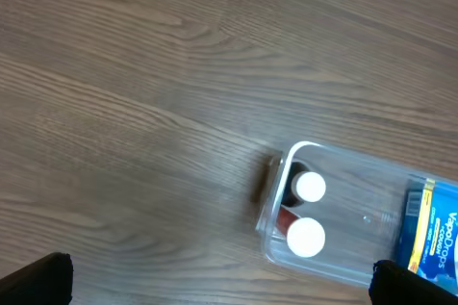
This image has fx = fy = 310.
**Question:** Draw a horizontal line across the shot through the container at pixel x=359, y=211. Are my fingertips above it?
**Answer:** No.

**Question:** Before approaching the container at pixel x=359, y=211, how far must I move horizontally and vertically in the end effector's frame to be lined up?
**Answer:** Shift 7.5 in to the right and 7.1 in down.

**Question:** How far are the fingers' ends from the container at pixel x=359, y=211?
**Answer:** 15.3 in away.

